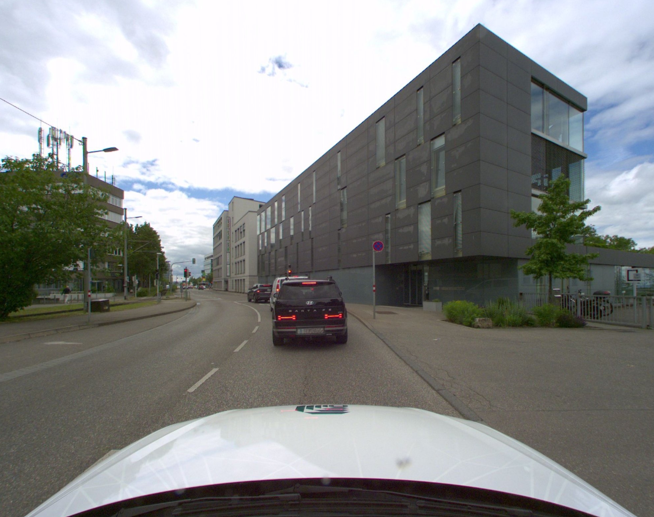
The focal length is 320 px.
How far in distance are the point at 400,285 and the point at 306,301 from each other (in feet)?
55.9

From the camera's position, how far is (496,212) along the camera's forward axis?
15.5 meters

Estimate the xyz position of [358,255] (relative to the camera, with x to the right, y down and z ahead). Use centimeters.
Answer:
(234, -22, 2390)

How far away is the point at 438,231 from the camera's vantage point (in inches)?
674

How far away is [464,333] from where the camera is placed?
925 centimetres

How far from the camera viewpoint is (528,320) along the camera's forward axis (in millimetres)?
11870

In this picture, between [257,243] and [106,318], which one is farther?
[257,243]

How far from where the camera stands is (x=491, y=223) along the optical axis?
15227mm

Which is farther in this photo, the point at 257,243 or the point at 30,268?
the point at 257,243

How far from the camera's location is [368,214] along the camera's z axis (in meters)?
23.1

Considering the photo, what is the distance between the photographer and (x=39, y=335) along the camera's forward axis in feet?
31.7

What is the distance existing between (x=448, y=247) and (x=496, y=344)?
958 centimetres

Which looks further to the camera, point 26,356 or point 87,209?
point 87,209

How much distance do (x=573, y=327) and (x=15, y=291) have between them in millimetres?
20635

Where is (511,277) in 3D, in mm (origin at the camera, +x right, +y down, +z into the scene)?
(9612, 1031, 16992)

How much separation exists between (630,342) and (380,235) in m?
14.6

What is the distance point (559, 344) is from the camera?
24.8 feet

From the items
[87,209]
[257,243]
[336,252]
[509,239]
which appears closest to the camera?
[87,209]

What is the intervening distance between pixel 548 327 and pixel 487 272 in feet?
24.5

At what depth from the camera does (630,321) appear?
513 inches

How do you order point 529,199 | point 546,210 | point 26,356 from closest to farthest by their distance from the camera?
point 26,356 < point 546,210 < point 529,199

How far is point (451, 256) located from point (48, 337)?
16477 mm

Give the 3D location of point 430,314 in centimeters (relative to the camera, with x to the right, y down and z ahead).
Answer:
(471, 253, 1461)
